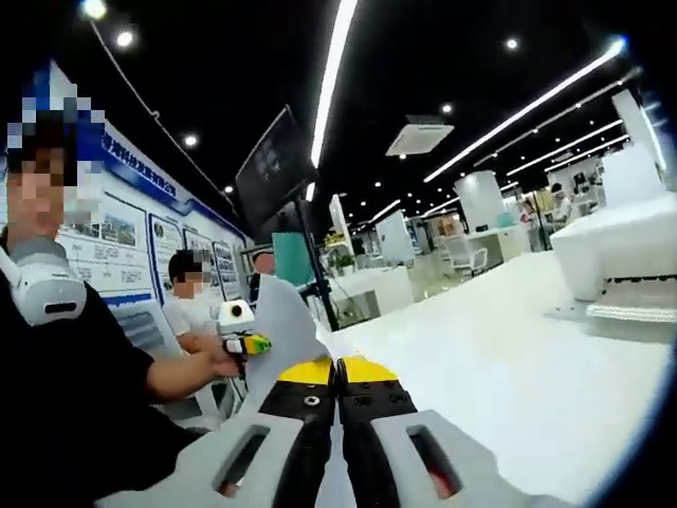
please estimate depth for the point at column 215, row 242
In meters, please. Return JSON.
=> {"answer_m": 3.41}
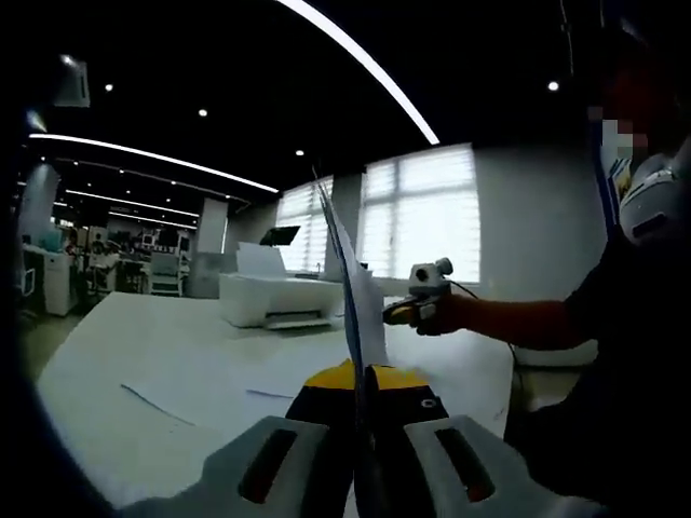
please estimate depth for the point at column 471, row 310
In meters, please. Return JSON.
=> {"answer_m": 0.41}
